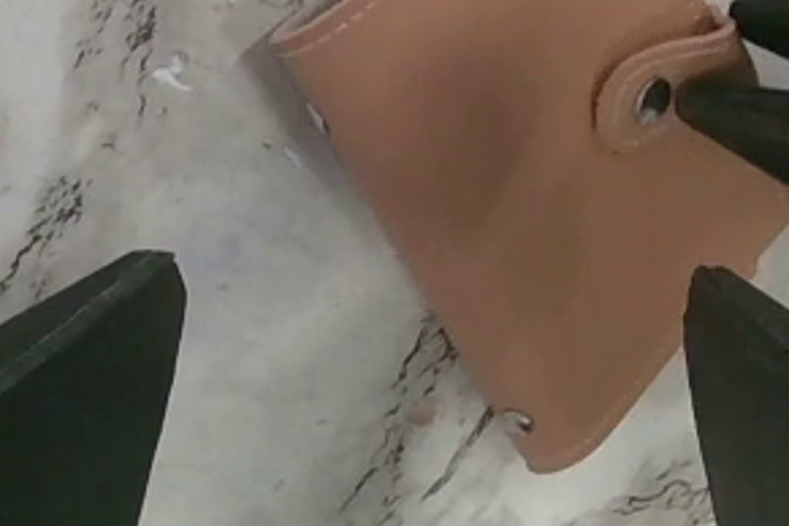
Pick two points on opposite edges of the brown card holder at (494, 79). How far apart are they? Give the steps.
True span: about 7.5 cm
Opposite edges: (394, 241), (735, 35)
Apparent span = sqrt((735 - 394)^2 + (241 - 35)^2) = 398 px
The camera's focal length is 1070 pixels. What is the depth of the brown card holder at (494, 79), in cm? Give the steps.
Depth = focal length * true span / apparent span = 1070 * 7.5 / 398 = 20.2 cm
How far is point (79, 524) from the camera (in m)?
0.114
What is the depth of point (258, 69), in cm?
18.0
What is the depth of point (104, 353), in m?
0.121
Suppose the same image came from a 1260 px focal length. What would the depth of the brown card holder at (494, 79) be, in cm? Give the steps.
Depth = focal length * true span / apparent span = 1260 * 7.5 / 398 = 23.7 cm
